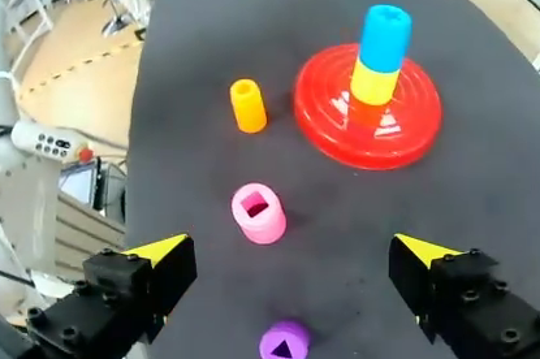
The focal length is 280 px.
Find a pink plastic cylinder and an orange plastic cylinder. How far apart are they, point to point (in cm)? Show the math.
Pink plastic cylinder: pixel (256, 204), depth ≈ 21.2 cm
Orange plastic cylinder: pixel (245, 93), depth ≈ 26.8 cm
Gap in the image plane ≈ 10.1 cm
Depth gap = 26.8 − 21.2 = 5.6 cm
Total distance = √(gap in the image plane² + depth gap²) = √(10.1² + 5.6²) = 11.5 cm
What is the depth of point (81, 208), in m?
0.40
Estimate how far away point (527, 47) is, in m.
1.61
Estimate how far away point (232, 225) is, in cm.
24.5
